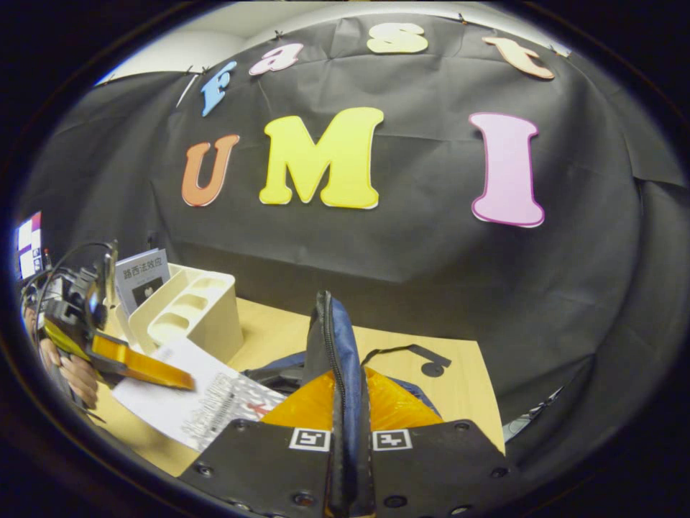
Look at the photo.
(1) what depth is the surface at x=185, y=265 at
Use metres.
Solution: 0.826 metres.
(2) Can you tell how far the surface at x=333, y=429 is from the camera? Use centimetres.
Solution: 6.7 centimetres.
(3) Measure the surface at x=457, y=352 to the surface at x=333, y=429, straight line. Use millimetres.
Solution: 571 millimetres.
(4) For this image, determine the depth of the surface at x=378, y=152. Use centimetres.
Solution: 50.3 centimetres.
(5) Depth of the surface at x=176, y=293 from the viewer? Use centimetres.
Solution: 43.9 centimetres.
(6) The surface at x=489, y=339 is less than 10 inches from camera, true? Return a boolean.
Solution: False
